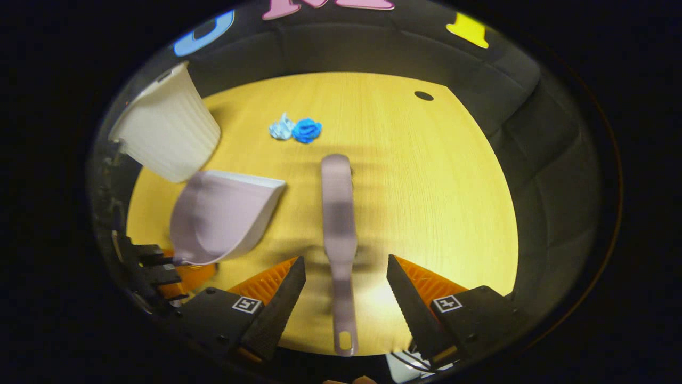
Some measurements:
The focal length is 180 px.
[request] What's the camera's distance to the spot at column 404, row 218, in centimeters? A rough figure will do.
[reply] Its depth is about 19 centimeters.
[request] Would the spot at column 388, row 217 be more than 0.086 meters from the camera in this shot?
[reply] Yes
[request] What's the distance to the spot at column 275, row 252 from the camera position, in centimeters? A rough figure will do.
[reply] Maybe 18 centimeters.
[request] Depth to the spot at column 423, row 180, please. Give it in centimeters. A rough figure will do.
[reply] I'd estimate 21 centimeters.
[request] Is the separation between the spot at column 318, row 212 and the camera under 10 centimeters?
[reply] No
